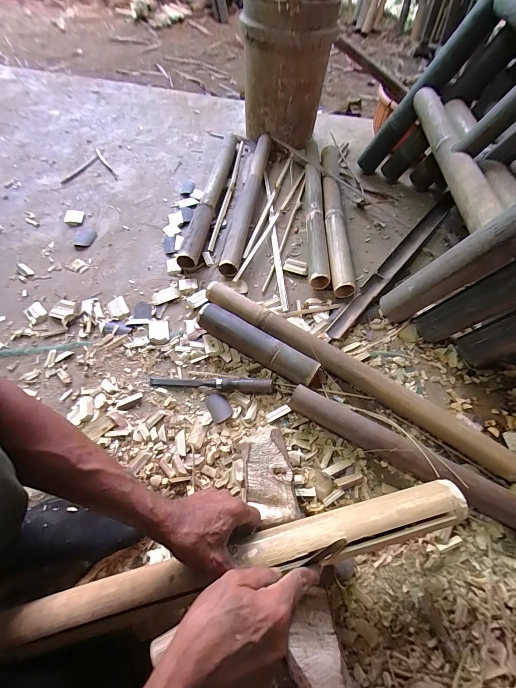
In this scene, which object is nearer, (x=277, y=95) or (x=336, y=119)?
(x=277, y=95)

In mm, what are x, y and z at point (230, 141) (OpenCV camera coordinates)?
(-94, -693, 1004)

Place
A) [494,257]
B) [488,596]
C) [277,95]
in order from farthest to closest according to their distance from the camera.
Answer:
1. [277,95]
2. [494,257]
3. [488,596]

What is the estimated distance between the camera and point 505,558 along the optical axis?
17.66 inches

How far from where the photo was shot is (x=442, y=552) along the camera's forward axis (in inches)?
17.84

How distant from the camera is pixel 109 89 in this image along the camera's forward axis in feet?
3.92

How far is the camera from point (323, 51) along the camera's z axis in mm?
851

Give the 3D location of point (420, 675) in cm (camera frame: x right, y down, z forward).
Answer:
(21.3, 43.6, 38.5)

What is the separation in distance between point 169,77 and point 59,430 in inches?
83.73

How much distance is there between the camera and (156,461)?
50.5cm

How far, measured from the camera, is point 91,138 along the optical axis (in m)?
1.03

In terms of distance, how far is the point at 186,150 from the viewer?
1.03 metres

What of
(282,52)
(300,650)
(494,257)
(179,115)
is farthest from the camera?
(179,115)

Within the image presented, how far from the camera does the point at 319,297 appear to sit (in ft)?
2.36

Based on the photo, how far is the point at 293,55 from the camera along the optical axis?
0.84 metres

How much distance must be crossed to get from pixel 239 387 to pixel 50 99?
57.13 inches

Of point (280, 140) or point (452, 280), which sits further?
point (280, 140)

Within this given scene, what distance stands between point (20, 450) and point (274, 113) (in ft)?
3.74

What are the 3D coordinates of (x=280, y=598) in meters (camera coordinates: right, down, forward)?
(0.021, 0.238, 0.275)

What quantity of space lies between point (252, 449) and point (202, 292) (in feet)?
1.25

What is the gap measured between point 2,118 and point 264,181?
101.0 centimetres

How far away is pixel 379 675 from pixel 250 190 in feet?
3.43

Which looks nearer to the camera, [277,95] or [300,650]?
[300,650]
